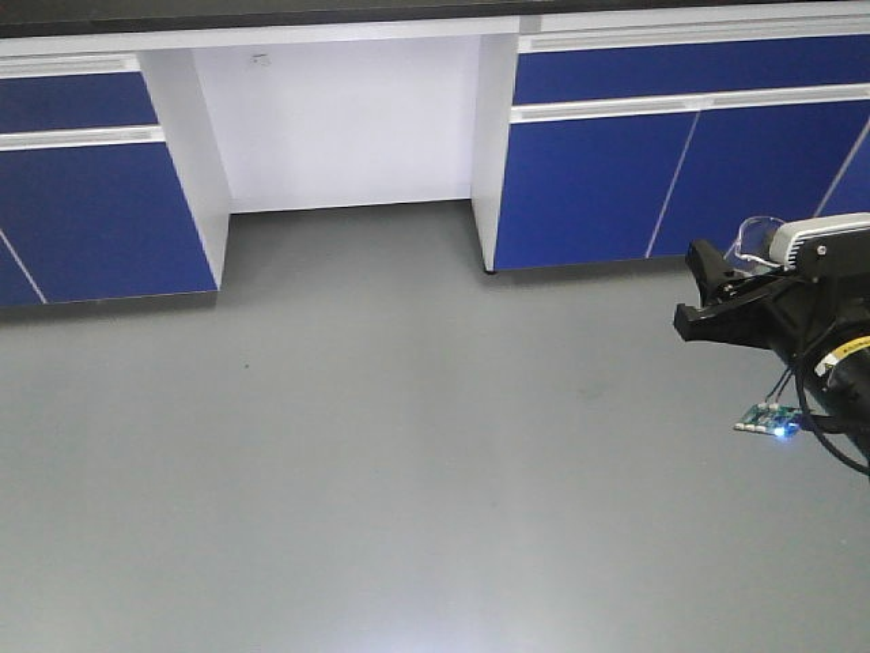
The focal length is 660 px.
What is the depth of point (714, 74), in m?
1.33
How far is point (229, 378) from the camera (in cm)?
156.6
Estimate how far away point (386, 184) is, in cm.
185.9
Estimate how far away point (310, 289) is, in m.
1.73
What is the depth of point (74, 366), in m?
1.61
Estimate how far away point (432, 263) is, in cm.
179.2
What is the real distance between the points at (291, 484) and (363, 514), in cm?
17.1
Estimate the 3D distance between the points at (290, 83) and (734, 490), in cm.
136.8
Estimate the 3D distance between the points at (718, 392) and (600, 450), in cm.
33.6
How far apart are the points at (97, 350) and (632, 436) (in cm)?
129.3
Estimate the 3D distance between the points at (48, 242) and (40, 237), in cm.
2.2
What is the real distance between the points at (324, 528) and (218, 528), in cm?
21.9
